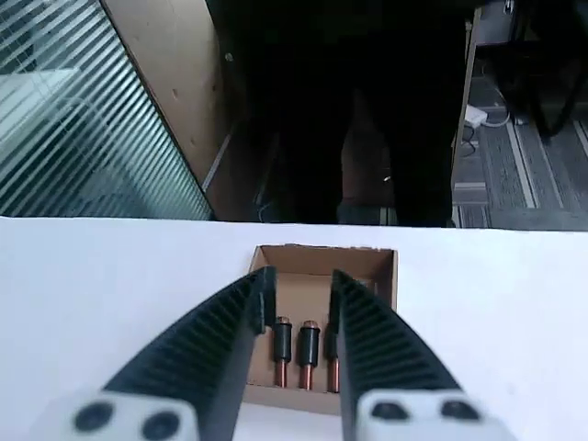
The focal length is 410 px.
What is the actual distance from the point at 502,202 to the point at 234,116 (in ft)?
3.233

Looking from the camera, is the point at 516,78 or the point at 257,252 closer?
the point at 257,252

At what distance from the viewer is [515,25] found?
1732mm

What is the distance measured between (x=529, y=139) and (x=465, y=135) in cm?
22.6

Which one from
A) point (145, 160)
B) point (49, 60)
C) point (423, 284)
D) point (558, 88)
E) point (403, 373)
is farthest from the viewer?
point (558, 88)

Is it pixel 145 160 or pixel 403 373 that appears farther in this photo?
pixel 145 160

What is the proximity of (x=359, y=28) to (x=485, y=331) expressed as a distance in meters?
0.504

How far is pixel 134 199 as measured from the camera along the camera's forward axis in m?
1.109

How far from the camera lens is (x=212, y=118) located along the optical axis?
139.3cm

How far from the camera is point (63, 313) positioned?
521 mm

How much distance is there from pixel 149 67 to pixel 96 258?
70.5cm

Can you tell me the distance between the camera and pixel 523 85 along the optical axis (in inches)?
69.36

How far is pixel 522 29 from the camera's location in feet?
5.669

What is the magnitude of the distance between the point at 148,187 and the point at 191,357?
1141 millimetres

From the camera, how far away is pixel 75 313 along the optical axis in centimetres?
51.8

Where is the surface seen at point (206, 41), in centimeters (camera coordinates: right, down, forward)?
(-31.1, -58.0, 134.6)

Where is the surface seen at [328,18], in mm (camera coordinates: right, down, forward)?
(42, -322, 663)

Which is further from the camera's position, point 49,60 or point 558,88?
point 558,88

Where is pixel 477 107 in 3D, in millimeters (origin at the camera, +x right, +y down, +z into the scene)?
(733, -476, 1739)

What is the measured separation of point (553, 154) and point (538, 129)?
15.0 centimetres

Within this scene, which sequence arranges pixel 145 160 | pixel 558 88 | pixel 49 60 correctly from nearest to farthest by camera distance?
pixel 49 60 < pixel 145 160 < pixel 558 88

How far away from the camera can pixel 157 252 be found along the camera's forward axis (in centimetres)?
56.1

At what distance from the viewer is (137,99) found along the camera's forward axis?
3.596 feet
